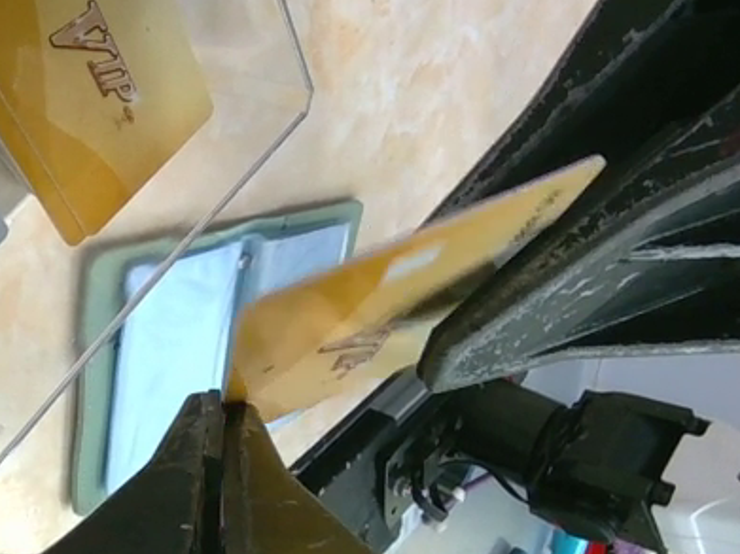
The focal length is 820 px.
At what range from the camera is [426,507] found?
0.578 m

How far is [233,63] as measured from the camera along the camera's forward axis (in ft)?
0.942

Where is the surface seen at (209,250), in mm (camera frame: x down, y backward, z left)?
(-10, -298, 60)

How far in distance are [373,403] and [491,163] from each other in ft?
1.224

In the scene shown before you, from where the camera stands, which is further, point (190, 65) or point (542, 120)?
point (190, 65)

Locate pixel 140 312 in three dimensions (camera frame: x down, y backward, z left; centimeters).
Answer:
(1.2, -27.8, 8.0)

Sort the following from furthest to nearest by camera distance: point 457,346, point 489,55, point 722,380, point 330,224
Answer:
point 722,380, point 489,55, point 330,224, point 457,346

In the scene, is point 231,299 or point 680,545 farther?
point 680,545

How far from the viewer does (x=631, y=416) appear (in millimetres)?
518

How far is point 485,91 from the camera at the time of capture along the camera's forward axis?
1.521ft

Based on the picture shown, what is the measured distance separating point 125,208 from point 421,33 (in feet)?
0.594

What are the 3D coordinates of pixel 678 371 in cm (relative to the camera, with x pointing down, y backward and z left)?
(9.4, -85.6, -29.3)

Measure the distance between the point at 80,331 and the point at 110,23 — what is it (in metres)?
0.114

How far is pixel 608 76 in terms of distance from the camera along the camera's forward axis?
0.455 ft

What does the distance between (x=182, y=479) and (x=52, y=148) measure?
0.117 metres

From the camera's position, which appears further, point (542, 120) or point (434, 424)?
point (434, 424)

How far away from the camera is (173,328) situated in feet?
0.962

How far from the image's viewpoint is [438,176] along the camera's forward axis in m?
0.452

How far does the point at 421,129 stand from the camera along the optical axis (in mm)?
417

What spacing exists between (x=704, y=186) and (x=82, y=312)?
0.647 feet

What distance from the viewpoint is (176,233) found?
0.954 ft

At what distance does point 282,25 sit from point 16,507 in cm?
19.8

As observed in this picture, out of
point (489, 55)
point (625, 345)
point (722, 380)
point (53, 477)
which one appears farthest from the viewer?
point (722, 380)
